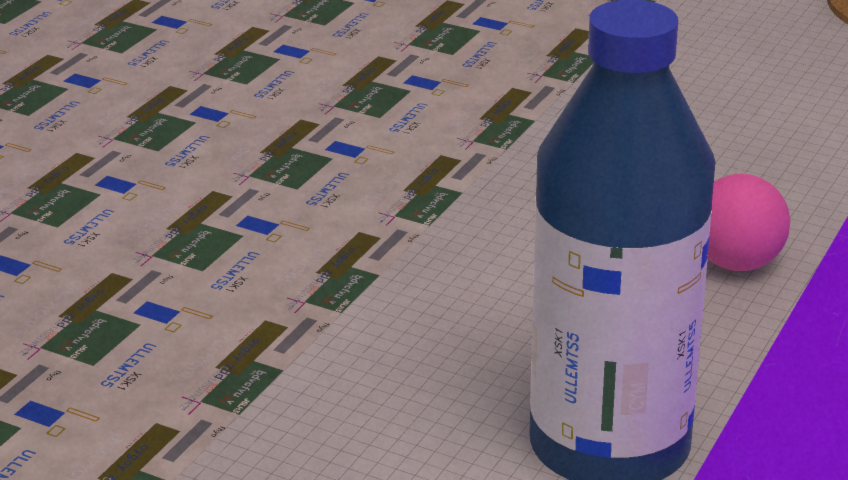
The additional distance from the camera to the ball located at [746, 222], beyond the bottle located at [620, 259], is 15.3 cm.
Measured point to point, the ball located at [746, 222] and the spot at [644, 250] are 16.7 cm apart.
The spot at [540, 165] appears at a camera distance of 65.6 cm.
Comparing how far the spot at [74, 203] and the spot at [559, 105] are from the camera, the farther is the spot at [74, 203].
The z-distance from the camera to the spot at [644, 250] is 64.5 cm.
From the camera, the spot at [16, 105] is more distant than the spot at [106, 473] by 76.4 cm.
